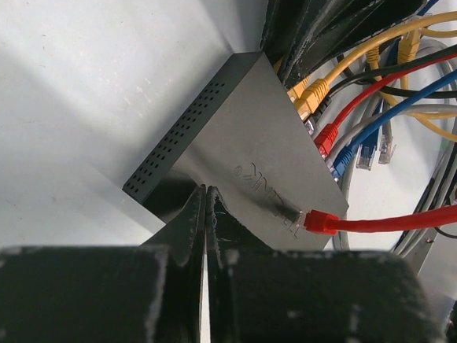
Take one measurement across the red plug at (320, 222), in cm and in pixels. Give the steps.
Actual size ≈ 1.2 cm
Endpoints: (319, 233), (323, 212)
Apparent size = √((323 − 319)² + (233 − 212)²) = 21 px
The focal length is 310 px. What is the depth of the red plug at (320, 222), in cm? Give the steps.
Depth = focal length × actual size ÷ apparent size = 310 × 1.2 ÷ 21 = 17.7 cm
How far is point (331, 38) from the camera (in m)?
0.17
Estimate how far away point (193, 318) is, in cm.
6.5
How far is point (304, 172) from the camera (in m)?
0.19
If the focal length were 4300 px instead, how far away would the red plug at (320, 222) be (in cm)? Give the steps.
Depth = focal length × actual size ÷ apparent size = 4300 × 1.2 ÷ 21 = 245.7 cm
